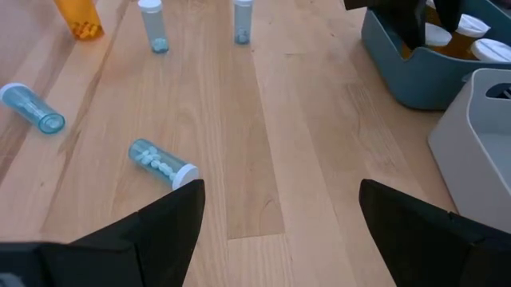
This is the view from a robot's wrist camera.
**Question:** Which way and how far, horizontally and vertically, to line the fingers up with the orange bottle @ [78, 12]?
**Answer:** left by 23.3 cm / up by 9.9 cm

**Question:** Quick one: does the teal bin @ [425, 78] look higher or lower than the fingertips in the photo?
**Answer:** higher

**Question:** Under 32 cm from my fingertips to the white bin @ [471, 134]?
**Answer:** yes

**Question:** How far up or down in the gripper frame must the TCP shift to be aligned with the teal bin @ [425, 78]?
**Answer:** up by 2.6 cm

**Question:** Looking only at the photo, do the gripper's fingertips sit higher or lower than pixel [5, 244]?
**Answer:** higher

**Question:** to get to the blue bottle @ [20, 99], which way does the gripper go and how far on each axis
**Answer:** left by 23.7 cm / up by 1.1 cm / forward by 14.9 cm

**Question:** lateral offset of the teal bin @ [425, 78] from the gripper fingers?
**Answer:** right by 16.7 cm

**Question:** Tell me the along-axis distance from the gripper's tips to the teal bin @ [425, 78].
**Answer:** about 18.3 cm

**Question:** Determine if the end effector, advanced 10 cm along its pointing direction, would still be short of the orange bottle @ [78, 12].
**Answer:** yes

